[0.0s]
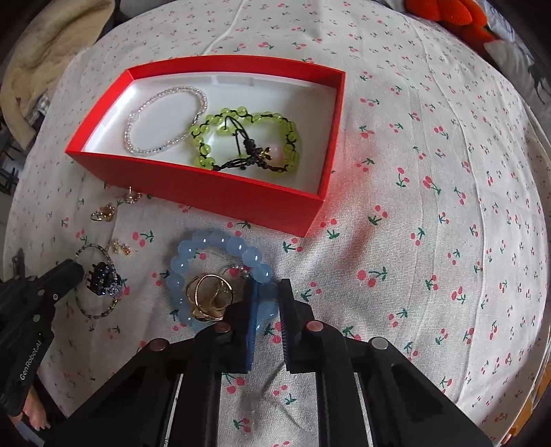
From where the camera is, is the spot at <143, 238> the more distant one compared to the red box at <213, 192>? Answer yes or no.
yes
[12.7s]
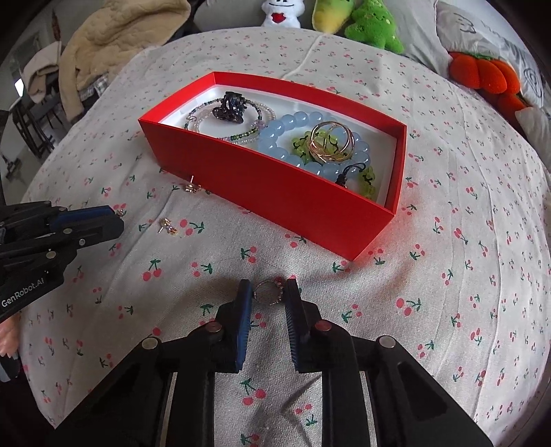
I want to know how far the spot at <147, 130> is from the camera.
5.1 inches
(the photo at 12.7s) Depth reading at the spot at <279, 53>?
11.1 inches
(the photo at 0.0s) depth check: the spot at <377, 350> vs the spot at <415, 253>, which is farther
the spot at <415, 253>
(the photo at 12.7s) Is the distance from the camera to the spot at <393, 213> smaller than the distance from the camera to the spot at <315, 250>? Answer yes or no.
yes
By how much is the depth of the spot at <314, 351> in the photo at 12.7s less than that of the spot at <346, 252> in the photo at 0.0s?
2.2 inches
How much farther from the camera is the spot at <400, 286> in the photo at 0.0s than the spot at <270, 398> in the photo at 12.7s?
0.9 inches
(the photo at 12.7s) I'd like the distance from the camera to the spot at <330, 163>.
4.5 inches
